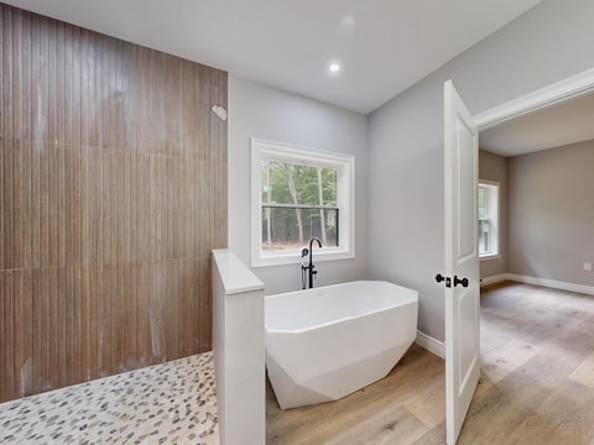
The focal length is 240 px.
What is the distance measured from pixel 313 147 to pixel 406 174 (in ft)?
3.27

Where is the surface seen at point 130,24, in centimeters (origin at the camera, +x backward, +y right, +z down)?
(-174, -114, -138)

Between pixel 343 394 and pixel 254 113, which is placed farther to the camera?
pixel 254 113

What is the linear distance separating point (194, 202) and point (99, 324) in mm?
1124

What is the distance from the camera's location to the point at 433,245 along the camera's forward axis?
2.14m

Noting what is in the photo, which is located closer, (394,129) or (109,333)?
(109,333)

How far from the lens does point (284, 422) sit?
4.86 feet

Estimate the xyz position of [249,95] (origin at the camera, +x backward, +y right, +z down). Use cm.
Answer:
(-232, -44, -120)

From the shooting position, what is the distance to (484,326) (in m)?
2.63

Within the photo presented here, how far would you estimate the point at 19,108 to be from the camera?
5.39 ft

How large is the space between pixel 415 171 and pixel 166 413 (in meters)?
2.68

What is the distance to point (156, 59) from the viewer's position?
1999 mm

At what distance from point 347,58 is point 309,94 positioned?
1.94ft

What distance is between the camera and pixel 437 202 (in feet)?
6.88

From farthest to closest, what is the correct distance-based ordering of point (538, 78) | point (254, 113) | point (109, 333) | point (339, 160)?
point (339, 160) > point (254, 113) > point (109, 333) > point (538, 78)

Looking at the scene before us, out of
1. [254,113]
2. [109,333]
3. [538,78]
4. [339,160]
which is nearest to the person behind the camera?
[538,78]

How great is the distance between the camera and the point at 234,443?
1.04 meters

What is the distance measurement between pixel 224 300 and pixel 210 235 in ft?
4.22

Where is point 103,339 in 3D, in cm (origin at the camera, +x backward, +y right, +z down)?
(-186, -142, 86)

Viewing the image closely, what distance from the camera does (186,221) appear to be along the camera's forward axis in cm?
211

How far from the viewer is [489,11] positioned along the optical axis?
150 cm

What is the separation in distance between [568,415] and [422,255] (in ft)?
4.27

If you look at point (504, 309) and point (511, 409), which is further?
point (504, 309)
